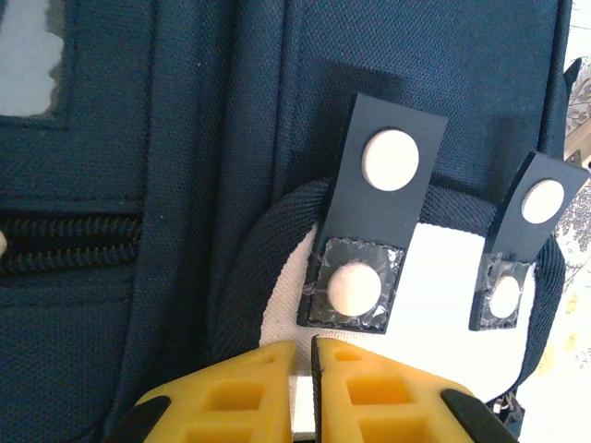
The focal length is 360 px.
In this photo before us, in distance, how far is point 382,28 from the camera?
94 millimetres

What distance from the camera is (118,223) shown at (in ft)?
0.261

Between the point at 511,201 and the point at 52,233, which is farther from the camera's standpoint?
the point at 511,201

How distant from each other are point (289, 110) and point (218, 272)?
0.138 ft

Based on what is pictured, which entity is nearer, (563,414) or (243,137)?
(243,137)

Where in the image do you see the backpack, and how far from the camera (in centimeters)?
[434,305], 10.5 centimeters

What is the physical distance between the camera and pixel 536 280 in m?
0.120

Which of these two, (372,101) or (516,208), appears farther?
(516,208)

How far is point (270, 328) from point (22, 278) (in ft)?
0.178

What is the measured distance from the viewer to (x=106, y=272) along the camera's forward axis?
80mm

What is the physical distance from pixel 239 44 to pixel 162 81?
0.062 feet

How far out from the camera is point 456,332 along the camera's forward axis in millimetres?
110

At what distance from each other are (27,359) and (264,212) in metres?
0.058

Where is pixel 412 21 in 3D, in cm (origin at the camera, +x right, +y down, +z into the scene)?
(3.1, -5.5, 9.8)

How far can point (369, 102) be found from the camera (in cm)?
7.9

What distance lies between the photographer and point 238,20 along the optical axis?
0.079 meters

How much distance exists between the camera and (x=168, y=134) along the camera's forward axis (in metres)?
0.079

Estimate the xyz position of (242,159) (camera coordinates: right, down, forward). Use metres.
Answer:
(-0.013, -0.014, 0.083)
